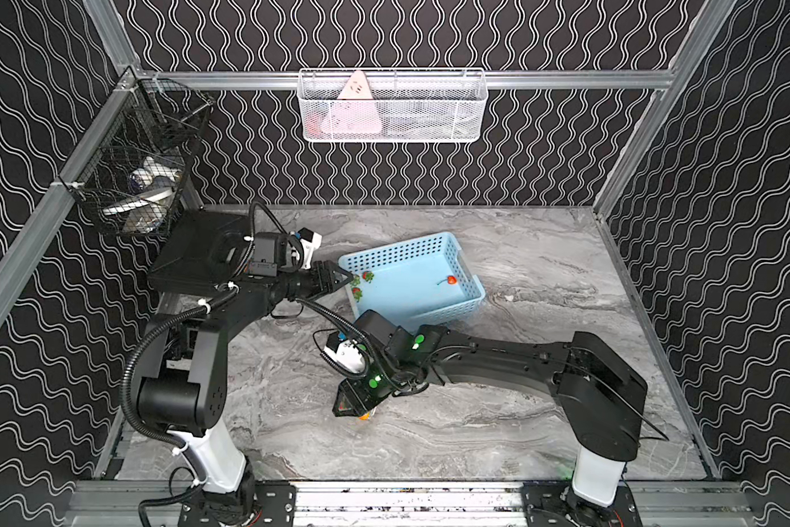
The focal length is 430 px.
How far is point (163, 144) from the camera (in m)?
0.942
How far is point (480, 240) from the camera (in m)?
1.157
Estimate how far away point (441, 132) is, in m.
0.917
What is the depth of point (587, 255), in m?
1.121
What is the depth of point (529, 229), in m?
1.183
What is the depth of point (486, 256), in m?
1.114
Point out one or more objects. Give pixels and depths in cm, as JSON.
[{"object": "pink triangular object", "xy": [354, 111], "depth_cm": 87.4}, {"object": "black wire corner basket", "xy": [143, 146], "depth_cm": 102.5}, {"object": "white items in corner basket", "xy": [153, 183], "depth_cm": 88.4}]
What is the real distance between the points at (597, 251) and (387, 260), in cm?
55.9
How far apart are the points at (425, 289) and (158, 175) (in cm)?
66.6
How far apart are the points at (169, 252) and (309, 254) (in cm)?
42.8
